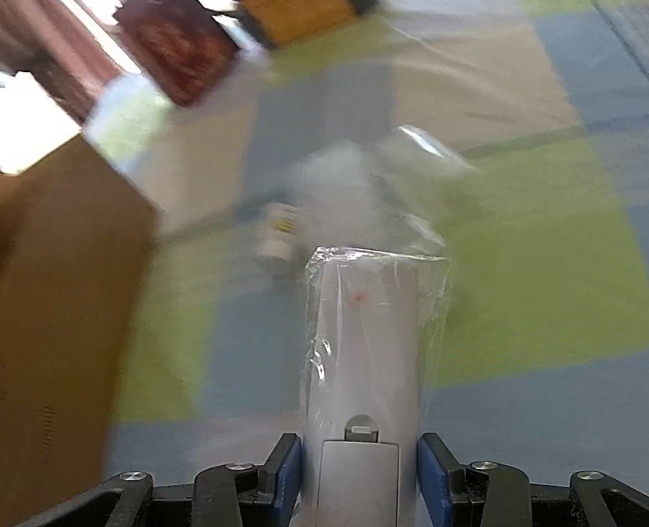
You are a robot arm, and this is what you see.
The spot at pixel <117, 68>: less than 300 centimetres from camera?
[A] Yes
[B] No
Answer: [A] Yes
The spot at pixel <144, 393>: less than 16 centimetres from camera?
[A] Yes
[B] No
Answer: [B] No
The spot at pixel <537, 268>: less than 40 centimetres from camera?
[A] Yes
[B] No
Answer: [A] Yes
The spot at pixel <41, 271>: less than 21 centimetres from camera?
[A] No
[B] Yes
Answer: [A] No
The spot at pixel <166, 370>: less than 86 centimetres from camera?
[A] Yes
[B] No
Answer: [A] Yes
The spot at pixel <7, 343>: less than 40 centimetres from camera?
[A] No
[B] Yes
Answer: [B] Yes
